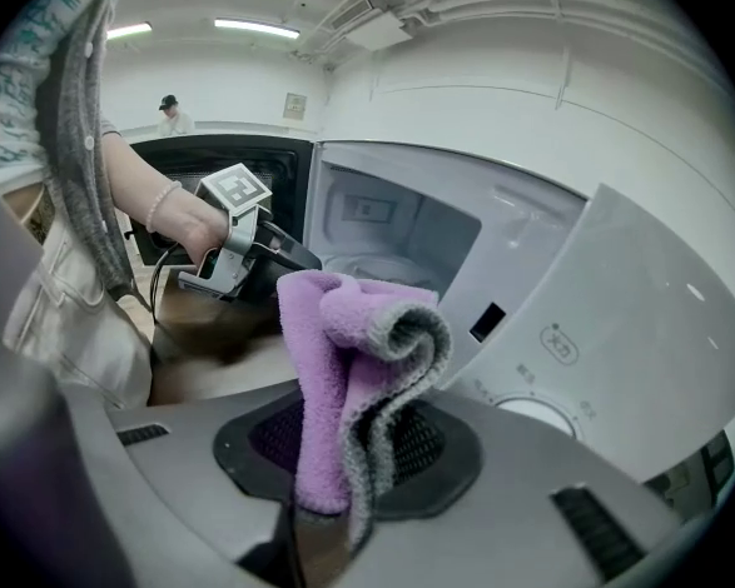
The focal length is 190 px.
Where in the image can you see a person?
(174, 114)

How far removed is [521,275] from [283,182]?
1.112ft

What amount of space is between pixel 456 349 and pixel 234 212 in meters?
0.239

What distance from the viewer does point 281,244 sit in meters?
0.224

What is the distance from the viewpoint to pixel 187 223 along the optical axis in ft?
0.468

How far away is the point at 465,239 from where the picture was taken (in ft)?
1.171

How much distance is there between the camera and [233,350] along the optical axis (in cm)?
22.0

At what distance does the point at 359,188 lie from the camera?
13.69 inches

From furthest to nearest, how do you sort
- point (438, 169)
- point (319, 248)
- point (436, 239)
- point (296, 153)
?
point (436, 239)
point (319, 248)
point (296, 153)
point (438, 169)

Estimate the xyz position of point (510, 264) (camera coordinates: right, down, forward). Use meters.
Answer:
(0.069, -0.014, 0.080)

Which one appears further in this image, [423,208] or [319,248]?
[423,208]

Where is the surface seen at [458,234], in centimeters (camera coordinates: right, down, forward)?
(19.2, -12.2, 36.7)

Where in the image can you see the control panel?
(542, 393)

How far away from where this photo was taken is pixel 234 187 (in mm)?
173

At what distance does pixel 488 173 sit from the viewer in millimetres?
78

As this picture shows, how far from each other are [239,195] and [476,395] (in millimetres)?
268

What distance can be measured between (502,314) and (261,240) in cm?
24.8

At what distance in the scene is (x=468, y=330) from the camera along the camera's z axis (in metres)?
0.104

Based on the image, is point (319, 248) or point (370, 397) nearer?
point (370, 397)

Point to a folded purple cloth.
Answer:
(348, 344)
